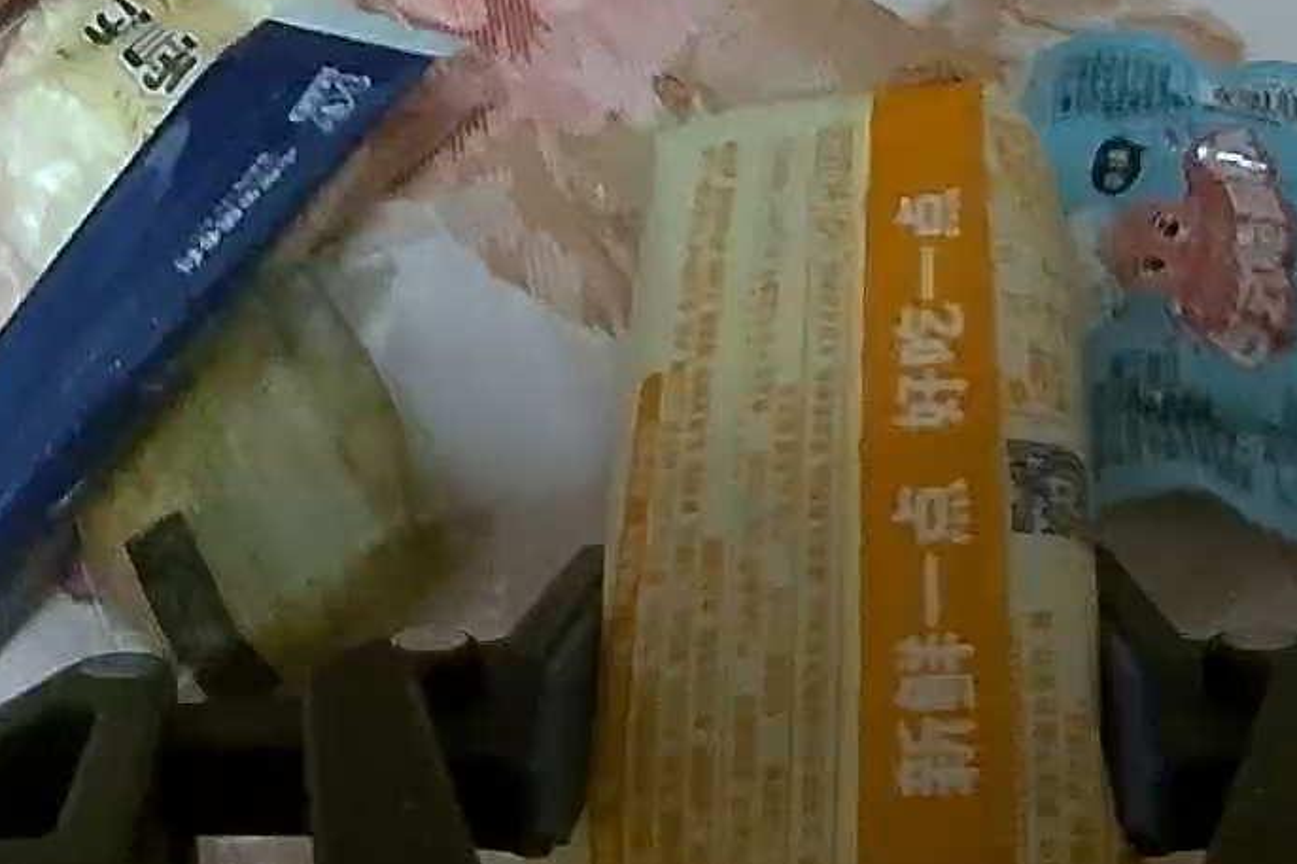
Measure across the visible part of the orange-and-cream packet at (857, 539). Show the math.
True span ≈ 4.3 cm
Endpoints: (607, 573), (1085, 509)
Span in the image = √((1085 − 607)² + (573 − 509)²) = 482 px
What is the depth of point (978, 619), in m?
0.11
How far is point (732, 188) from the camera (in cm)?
15.0
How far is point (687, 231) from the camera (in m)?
0.15
